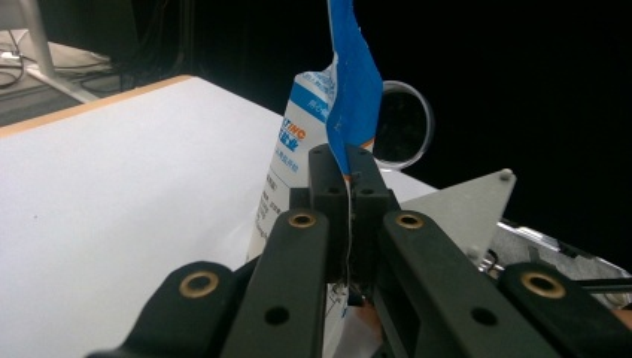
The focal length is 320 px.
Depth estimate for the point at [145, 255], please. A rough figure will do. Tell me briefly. The depth is 29cm.
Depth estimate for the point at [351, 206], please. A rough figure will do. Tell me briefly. The depth is 9cm.
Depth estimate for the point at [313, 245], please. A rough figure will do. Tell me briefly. The depth is 7cm.
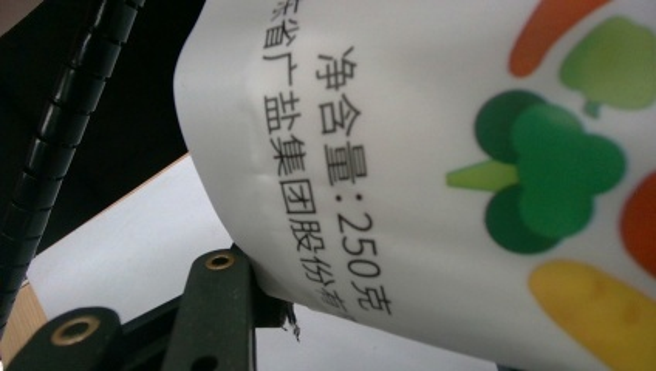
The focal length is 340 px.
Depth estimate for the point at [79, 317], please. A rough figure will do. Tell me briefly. The depth is 7cm.
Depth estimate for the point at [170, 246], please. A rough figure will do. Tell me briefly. The depth is 28cm.
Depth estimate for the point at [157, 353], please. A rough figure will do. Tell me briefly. The depth is 7cm.
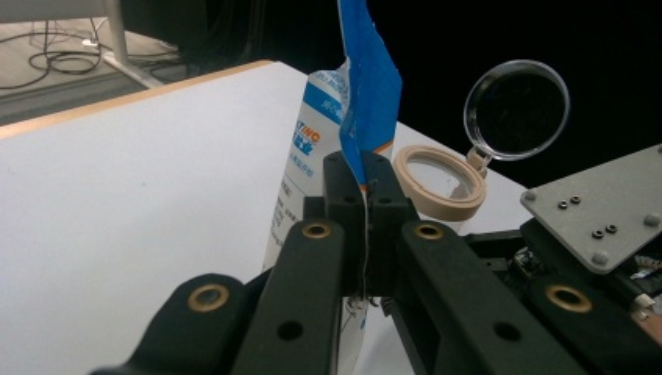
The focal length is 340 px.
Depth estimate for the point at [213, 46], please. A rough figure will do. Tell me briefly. The depth is 177cm.
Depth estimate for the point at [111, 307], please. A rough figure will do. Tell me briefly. The depth is 23cm.
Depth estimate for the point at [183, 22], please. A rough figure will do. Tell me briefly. The depth is 171cm.
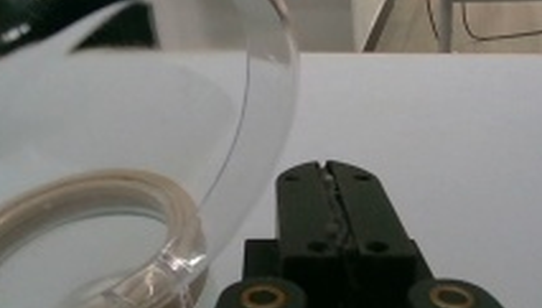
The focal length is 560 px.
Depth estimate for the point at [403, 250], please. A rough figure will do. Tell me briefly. The depth is 8cm.
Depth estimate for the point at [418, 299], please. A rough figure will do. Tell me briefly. The depth is 7cm.
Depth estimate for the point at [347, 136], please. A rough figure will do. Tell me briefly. The depth is 37cm.
